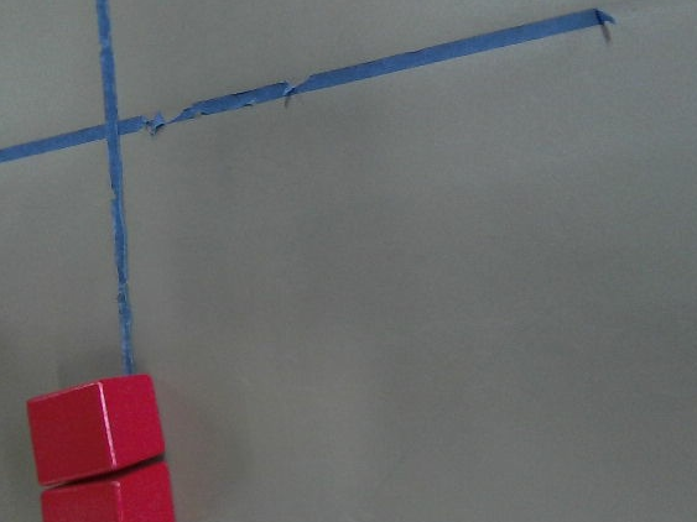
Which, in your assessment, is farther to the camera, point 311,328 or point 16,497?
point 16,497

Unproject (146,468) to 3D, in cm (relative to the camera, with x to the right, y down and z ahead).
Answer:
(-11.8, 12.1, 33.3)

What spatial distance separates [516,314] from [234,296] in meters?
0.168

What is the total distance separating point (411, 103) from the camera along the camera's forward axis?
1.116 feet

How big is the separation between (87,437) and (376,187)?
214 mm

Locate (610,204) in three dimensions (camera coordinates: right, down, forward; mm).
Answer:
(141, -30, 307)

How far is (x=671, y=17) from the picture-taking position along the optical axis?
30.9cm

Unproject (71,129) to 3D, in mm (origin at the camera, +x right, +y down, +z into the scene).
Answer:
(-191, -91, 398)

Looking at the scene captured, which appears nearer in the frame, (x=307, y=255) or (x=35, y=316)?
(x=307, y=255)

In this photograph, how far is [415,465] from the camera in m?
0.317

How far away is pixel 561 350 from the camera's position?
1.000ft

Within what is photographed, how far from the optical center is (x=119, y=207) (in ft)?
1.251

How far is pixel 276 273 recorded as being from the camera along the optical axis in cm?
35.0

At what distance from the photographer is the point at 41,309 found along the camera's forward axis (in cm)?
38.8

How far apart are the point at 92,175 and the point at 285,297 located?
162 mm

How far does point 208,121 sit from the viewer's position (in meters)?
0.372

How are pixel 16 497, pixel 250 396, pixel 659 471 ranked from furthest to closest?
1. pixel 16 497
2. pixel 250 396
3. pixel 659 471

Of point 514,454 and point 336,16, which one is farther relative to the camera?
point 336,16

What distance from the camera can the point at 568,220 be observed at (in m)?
0.311

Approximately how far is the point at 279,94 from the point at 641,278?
0.777 feet

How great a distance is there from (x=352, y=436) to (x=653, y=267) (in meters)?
0.188

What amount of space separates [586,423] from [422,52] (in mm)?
229

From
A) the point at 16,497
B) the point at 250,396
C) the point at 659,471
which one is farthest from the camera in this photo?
the point at 16,497
